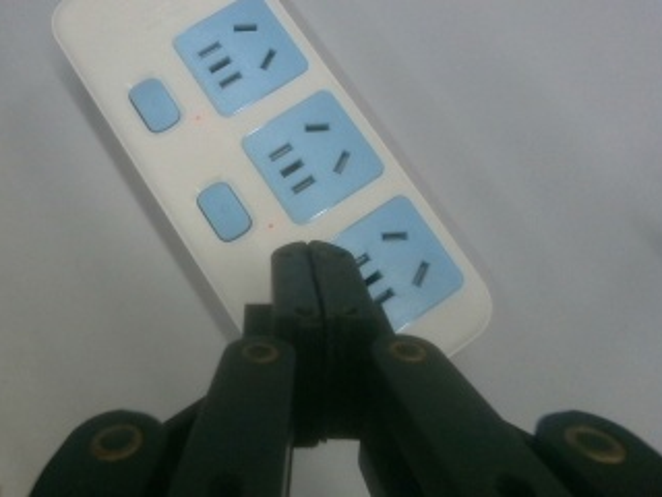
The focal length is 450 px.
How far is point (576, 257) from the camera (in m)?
0.169
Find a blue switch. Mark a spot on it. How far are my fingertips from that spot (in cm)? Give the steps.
Where the fingertips would meet: pixel (303, 274), depth ≈ 11.2 cm
Blue switch: pixel (158, 108), depth ≈ 14.5 cm
Ahead = object depth - fingertip depth = 14.5 - 11.2 = 3.3 cm
Right of the fingertips ≈ -4.4 cm
Down from the fingertips ≈ -5.2 cm
Distance = √(ahead² + right² + down²) = √(3.3² + (-4.4)² + (-5.2)²) = 7.6 cm
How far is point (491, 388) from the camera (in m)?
0.161
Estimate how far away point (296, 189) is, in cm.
14.1
